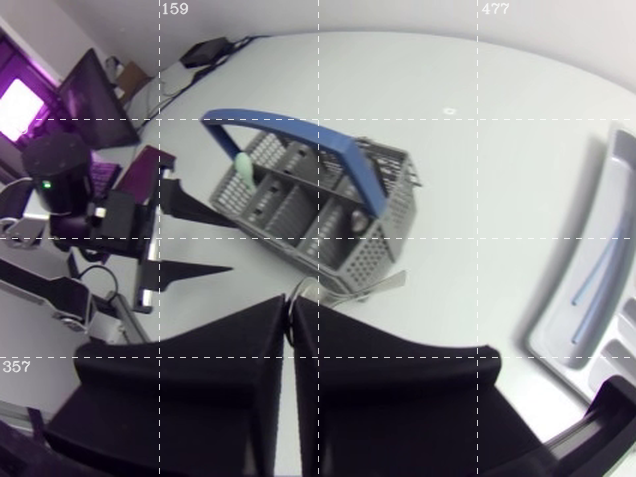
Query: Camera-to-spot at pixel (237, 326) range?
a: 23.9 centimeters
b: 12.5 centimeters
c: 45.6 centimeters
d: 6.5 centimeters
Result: d
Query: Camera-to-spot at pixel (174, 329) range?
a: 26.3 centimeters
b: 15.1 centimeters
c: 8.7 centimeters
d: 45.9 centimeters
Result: d
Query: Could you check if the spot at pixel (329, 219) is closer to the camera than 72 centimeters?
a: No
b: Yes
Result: b
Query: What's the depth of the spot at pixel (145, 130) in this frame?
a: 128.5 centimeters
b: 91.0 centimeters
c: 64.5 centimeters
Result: b
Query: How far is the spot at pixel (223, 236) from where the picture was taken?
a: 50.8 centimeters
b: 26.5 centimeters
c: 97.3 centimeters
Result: a
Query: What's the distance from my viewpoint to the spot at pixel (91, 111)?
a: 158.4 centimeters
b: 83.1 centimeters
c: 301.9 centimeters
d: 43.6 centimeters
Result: b
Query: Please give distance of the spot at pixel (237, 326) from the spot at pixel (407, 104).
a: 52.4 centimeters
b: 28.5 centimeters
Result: a
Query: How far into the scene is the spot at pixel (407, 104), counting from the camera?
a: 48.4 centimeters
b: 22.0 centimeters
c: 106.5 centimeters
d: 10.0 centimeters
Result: a
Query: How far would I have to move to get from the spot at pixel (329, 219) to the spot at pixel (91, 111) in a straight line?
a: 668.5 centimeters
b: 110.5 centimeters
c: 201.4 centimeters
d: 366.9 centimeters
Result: b
